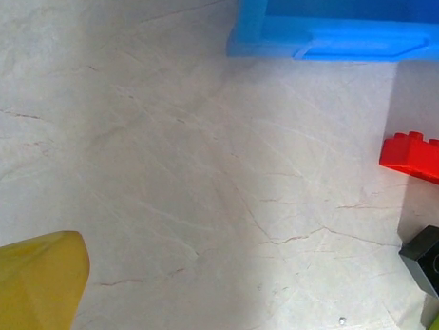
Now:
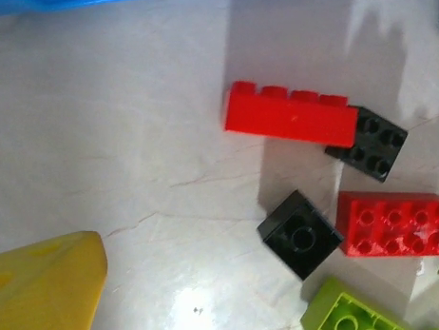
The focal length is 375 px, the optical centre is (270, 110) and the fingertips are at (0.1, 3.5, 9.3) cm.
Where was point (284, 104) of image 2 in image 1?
out of view
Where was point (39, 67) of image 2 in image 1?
[261, 99]
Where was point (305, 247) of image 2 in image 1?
out of view
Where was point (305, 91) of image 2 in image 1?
out of view
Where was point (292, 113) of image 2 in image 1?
out of view
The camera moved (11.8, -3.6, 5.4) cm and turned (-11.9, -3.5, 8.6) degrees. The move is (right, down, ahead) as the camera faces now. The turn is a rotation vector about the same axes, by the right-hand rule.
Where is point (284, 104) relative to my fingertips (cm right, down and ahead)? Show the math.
In image 1: out of view, so can't triangulate
Depth by eye ~ 17.6 cm
Right of the camera = (x - centre x) * depth / focal length = (284 - 270) * 17.6 / 375 = 0.7 cm
Down from the camera = (y - centre y) * depth / focal length = (104 - 110) * 17.6 / 375 = -0.3 cm
From the fingertips = (right, down, depth) - fingertips = (0.7, -0.3, 17.6) - (0.1, 3.5, 9.3) = (0.6, -3.8, 8.3) cm
Would the fingertips close on that exact spot? no
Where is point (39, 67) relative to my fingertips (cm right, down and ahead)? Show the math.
In image 1: (261, 99)
Lens distortion: small
Corrected for the turn = (261, 99) rotated by (11.9, 3.5, -8.6) degrees = (276, 19)
Parallax in x = 276 - 39 = 237 px
Pixels from centre = 276 - 270 = 6 px
Depth = (focal length * move right - pixels from centre * move ahead) / parallax = (375 * 11.8 - 6 * 5.4) / 237 = (4425 - 32.4) / 237 = 4392.6 / 237 = 18.5 cm
Right of the camera = (x - centre x) * depth / focal length = (39 - 270) * 18.5 / 375 = -11.4 cm
Down from the camera = (y - centre y) * depth / focal length = (67 - 110) * 18.5 / 375 = -2.1 cm
From the fingertips = (right, down, depth) - fingertips = (-11.4, -2.1, 18.5) - (0.1, 3.5, 9.3) = (-11.5, -5.6, 9.2) cm
Would the fingertips close on that exact spot? no
